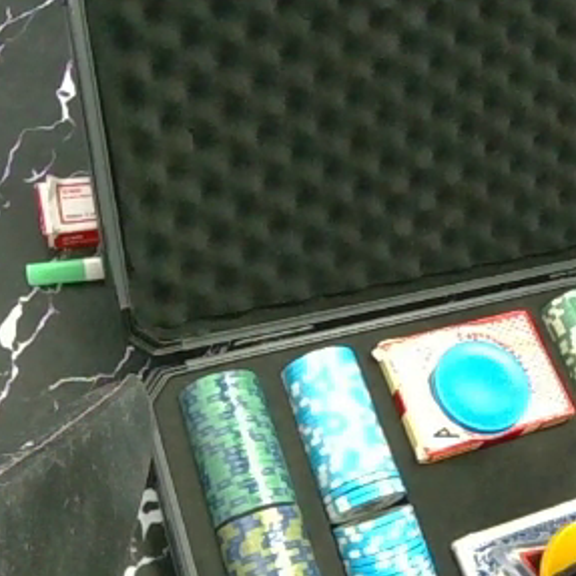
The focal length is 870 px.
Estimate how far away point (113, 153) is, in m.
0.401
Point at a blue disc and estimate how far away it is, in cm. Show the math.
Pixel: (478, 380)
Edges: (432, 387), (528, 387)
Span in pixels = 528 − 432 = 96 px
Actual span ≈ 5.1 cm
Depth = focal length × actual span / span in pixels = 870 × 5.1 / 96 = 46.2 cm
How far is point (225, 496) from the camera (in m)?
0.386
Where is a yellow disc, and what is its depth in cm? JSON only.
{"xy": [556, 564], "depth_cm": 38.9}
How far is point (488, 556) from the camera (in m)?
0.409
